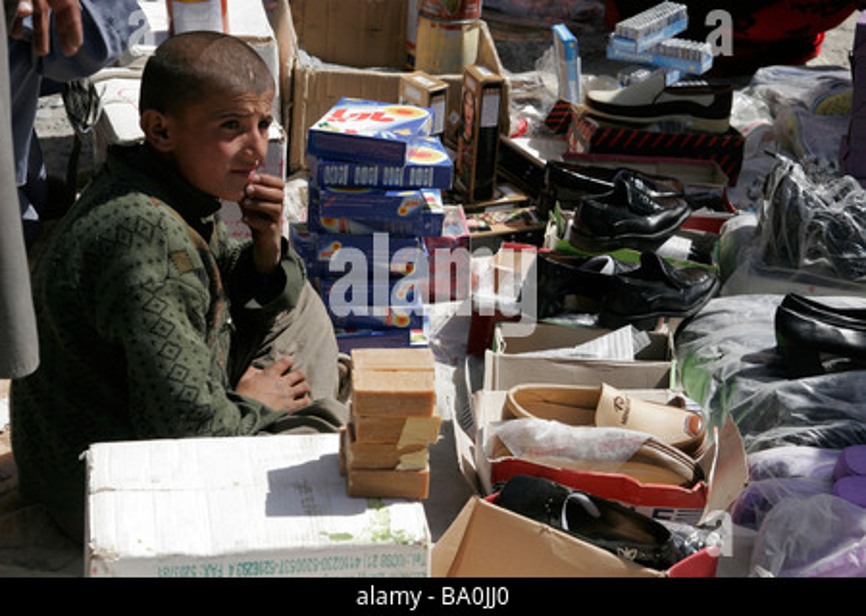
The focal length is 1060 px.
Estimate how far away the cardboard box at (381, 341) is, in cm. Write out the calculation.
Edge pixels: (336, 340), (424, 340)
Physical size parallel to the image plane ≈ 30.9 cm
Size in pixels = 424 − 336 = 88 px
Depth = focal length × physical size / size in pixels = 1060 × 30.9 / 88 = 372.2 cm
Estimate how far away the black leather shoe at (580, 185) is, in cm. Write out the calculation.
Edge pixels: (542, 186), (613, 186)
Physical size parallel to the image plane ≈ 28.6 cm
Size in pixels = 613 − 542 = 71 px
Depth = focal length × physical size / size in pixels = 1060 × 28.6 / 71 = 427.0 cm
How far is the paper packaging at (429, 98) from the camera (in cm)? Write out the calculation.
Edge pixels: (434, 76), (434, 135)
Physical size parallel to the image plane ≈ 25.2 cm
Size in pixels = 135 − 76 = 59 px
Depth = focal length × physical size / size in pixels = 1060 × 25.2 / 59 = 452.7 cm
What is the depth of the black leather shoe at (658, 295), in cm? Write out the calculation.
Edge pixels: (606, 288), (716, 288)
Physical size parallel to the image plane ≈ 36.6 cm
Size in pixels = 716 − 606 = 110 px
Depth = focal length × physical size / size in pixels = 1060 × 36.6 / 110 = 352.7 cm
